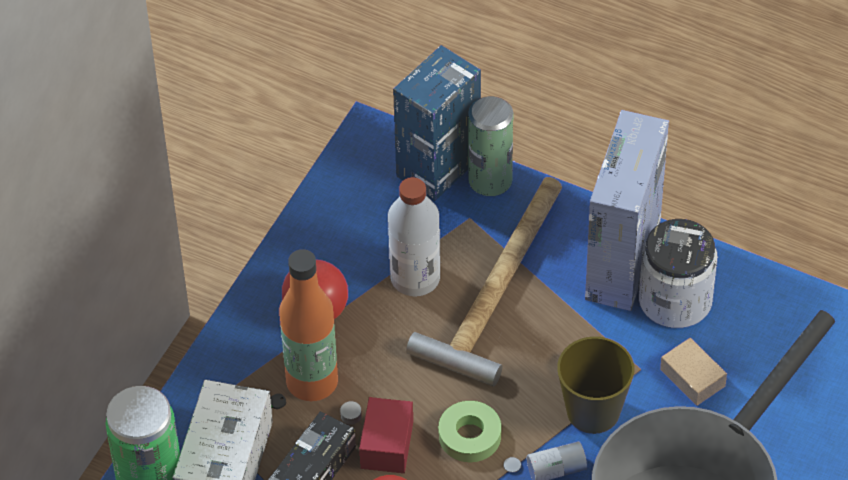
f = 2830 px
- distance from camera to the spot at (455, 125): 335 cm.
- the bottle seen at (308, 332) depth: 314 cm.
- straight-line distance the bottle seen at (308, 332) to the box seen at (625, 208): 38 cm.
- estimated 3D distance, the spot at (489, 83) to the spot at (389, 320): 115 cm.
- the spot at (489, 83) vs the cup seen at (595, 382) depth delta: 116 cm.
